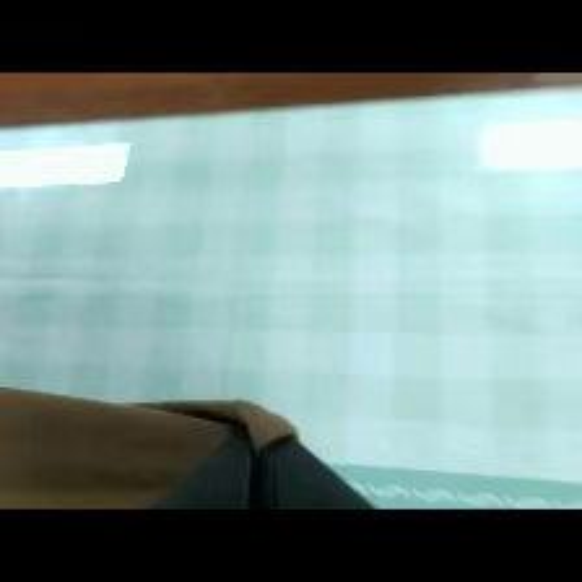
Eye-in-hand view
From the lens, the surface at 227,164 is about 63.7 cm away.
Of the surface at 526,154 and the surface at 536,432, the one in front from the camera's view is the surface at 536,432.
Judging by eye, the surface at 71,263 is 64.2 cm from the camera.
From the surface at 167,211 to the surface at 61,274 it is 13.3 cm.
The range from the camera to the surface at 61,274 is 64.0 cm.
The surface at 526,154 and the surface at 71,263 are 47.0 cm apart.
From the surface at 227,164 to the surface at 536,432 it is 39.5 cm.
